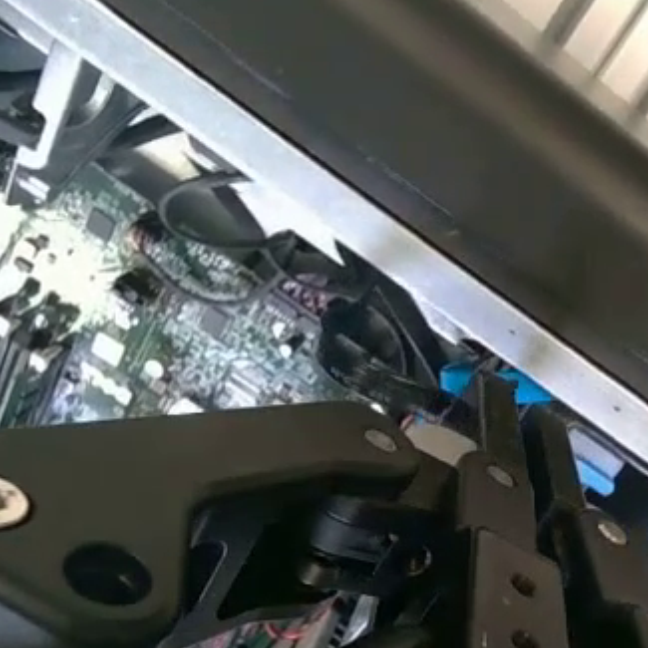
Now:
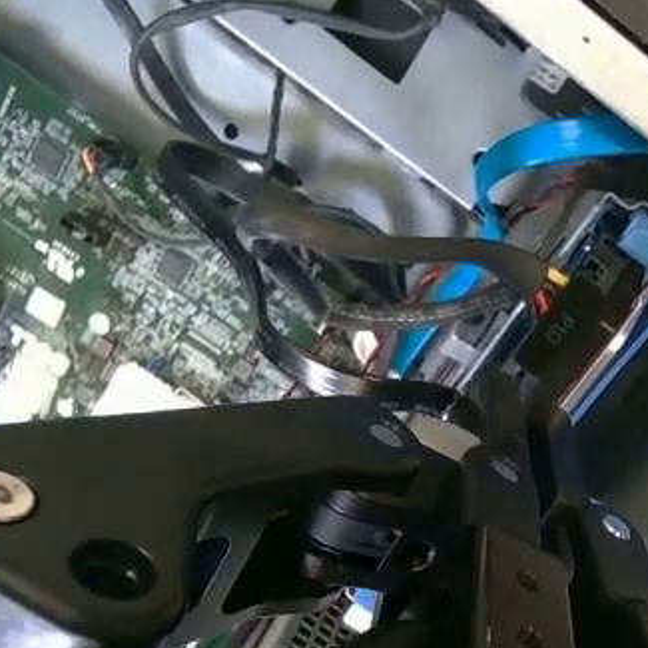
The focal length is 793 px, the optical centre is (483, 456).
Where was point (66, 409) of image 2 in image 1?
hidden
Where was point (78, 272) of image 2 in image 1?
[133, 321]
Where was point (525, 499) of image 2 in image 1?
on the gripper
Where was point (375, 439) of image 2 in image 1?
on the gripper
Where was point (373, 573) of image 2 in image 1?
on the gripper
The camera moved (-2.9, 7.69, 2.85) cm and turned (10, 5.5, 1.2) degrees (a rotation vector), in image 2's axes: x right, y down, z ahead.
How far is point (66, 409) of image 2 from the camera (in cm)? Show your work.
Match in image 1: hidden, so can't triangulate
Depth by eye: about 32.7 cm
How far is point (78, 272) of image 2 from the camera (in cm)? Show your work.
Match in image 1: (133, 321)
Lens distortion: small
With the camera's turn undone = (133, 321) rotated by (-10, -5.5, -1.2) degrees = (42, 466)
Parallax in y = 466 - 272 = 194 px
Pixels from centre = 466 - 456 = 10 px
Depth = (focal length * move down - pixels from centre * move ahead) / parallax = (793 * 7.69 - 10 * 2.85) / 194 = (6098.17 - 28.5) / 194 = 6069.67 / 194 = 31.3 cm
